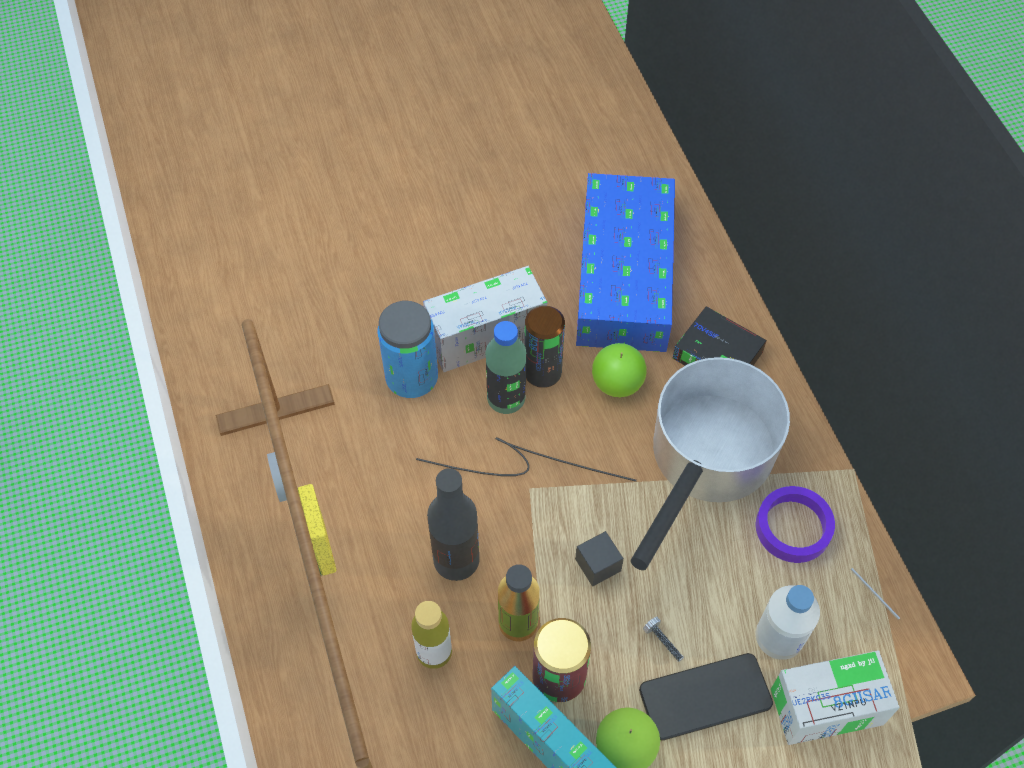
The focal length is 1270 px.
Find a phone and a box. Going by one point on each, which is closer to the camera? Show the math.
Phone: at (706, 696), depth ≈ 154.2 cm
Box: at (718, 340), depth ≈ 177.4 cm
Compare the depths: 154.2 < 177.4
Closer: phone
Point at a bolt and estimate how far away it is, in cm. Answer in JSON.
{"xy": [662, 637], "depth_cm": 157.2}
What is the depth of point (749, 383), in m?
1.709
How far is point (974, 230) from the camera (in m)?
1.670
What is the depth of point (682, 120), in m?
2.591
